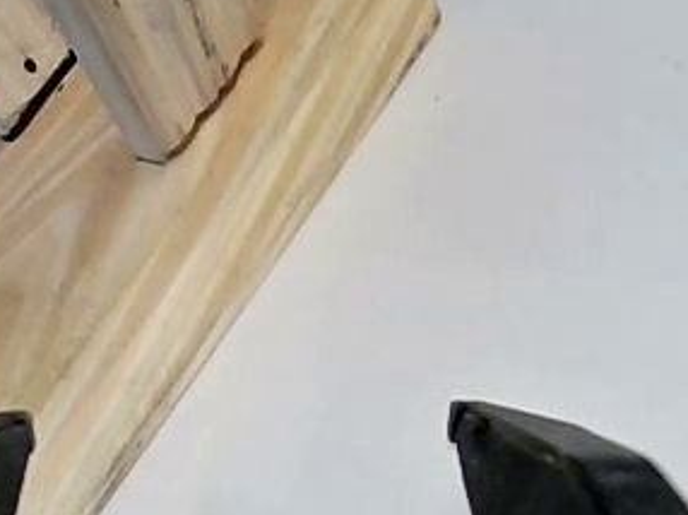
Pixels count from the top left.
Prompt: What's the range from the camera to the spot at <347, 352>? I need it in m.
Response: 0.159

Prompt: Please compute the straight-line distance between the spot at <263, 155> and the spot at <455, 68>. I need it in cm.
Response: 5.7

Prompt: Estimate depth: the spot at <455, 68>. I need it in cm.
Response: 20.5

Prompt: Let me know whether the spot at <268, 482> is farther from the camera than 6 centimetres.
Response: yes

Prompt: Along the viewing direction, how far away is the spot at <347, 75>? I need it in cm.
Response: 20.2

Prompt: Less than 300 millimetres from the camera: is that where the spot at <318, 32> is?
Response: yes

